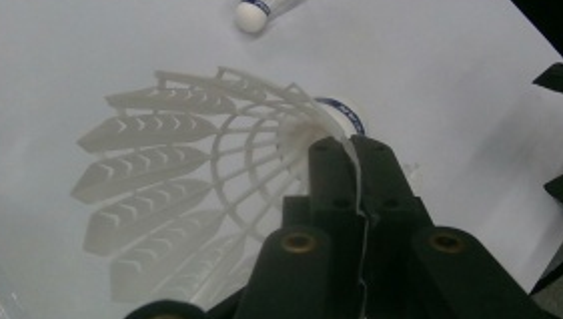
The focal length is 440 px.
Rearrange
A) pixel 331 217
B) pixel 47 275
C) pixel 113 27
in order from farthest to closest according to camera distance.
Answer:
pixel 113 27, pixel 47 275, pixel 331 217

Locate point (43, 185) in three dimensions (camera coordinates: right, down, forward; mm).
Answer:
(-148, 16, 277)

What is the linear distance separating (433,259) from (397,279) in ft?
0.05

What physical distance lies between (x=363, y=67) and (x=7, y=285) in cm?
30.9

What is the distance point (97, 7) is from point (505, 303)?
0.35 m

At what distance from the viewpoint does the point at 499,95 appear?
43.4 cm

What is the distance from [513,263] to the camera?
368mm

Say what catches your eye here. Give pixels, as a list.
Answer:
- shuttlecock (209,163)

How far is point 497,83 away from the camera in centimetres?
44.0

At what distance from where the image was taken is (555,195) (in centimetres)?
29.7

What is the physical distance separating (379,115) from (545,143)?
19.6 cm

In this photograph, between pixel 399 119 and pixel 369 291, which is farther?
pixel 399 119

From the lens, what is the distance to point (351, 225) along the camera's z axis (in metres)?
0.08

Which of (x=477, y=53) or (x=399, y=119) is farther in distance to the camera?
(x=477, y=53)

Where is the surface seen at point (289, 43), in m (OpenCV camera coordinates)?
(0.007, -0.101, 0.374)

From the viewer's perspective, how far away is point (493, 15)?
476mm

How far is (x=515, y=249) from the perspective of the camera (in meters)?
0.37

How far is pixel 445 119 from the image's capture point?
15.76 inches
